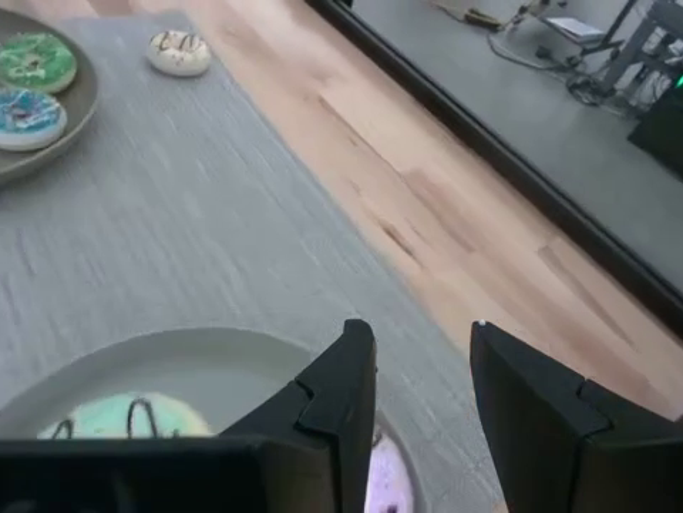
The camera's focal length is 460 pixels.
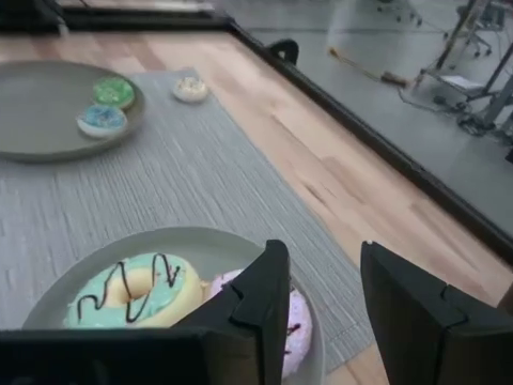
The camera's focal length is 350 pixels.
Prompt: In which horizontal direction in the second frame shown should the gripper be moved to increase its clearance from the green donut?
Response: right

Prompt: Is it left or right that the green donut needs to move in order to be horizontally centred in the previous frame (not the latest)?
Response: right

